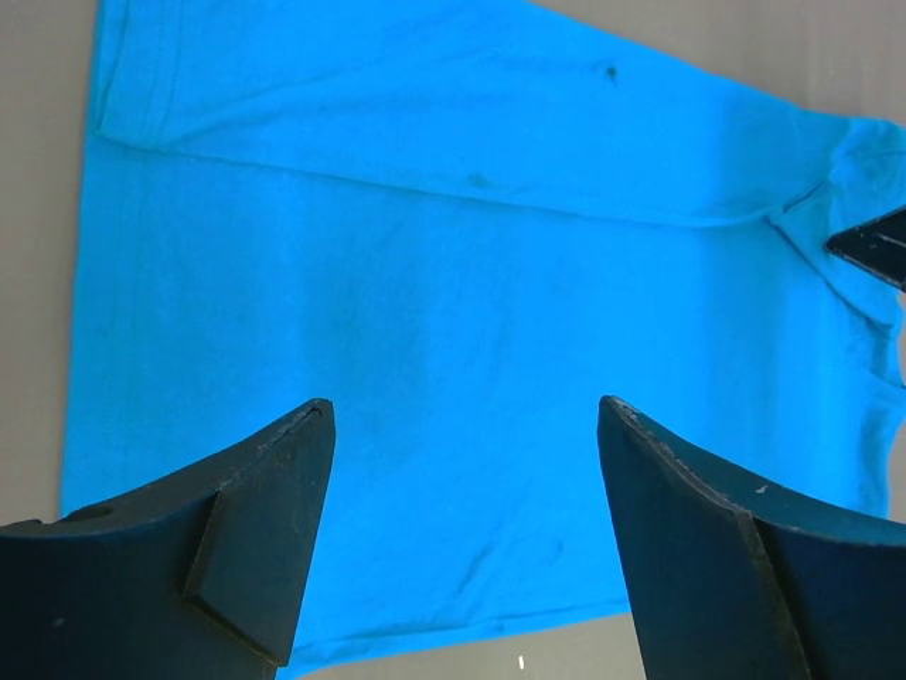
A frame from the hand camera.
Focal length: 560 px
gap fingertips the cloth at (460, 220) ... 0.16m
